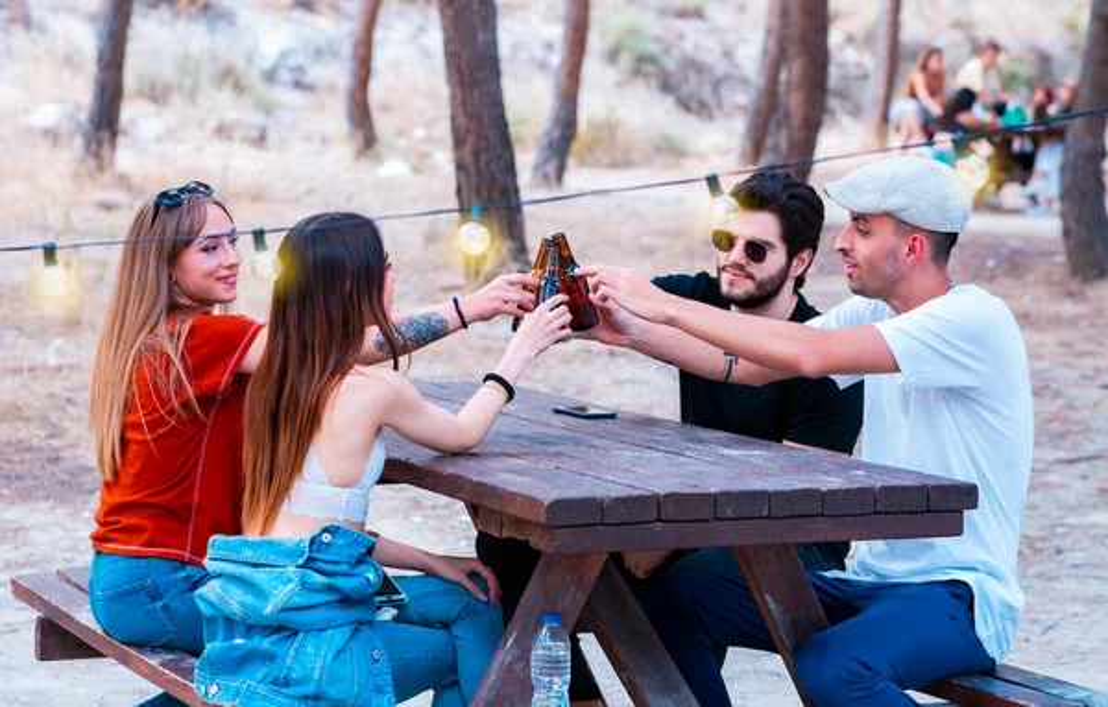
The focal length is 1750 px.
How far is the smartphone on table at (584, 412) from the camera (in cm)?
462.1
